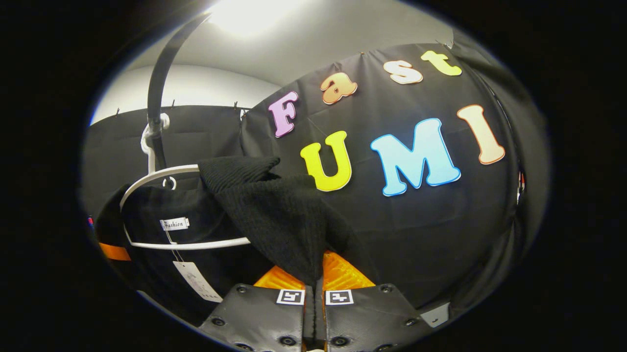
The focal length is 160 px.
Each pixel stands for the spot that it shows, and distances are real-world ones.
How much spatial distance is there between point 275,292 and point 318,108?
0.900m

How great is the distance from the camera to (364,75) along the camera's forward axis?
0.629 m

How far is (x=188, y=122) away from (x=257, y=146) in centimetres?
60.6

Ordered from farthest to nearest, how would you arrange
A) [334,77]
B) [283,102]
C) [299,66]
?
1. [299,66]
2. [283,102]
3. [334,77]

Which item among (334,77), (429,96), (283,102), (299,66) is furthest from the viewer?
(299,66)

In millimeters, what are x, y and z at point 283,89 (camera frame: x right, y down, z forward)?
(-217, -720, 913)

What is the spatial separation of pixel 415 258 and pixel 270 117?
125.8 centimetres

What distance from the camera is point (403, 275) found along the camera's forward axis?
48.0cm

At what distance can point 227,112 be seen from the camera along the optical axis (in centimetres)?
102.7

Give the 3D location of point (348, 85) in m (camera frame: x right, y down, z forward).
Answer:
(0.177, -0.570, 0.683)

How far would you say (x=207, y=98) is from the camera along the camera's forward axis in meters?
1.272

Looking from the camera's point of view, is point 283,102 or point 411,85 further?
point 283,102

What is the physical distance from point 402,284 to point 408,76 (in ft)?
3.654

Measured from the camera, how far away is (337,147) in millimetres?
737

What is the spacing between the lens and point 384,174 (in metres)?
0.603

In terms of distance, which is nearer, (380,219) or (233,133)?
(380,219)

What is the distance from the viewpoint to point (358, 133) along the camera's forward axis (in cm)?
67.0

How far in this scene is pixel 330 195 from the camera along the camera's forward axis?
0.751 meters

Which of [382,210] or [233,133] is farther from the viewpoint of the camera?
[233,133]

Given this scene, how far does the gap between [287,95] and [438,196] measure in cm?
106.1

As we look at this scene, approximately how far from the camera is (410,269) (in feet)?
1.544

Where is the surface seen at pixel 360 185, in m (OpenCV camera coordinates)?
(0.199, 0.027, 0.665)

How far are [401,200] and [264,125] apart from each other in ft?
3.325
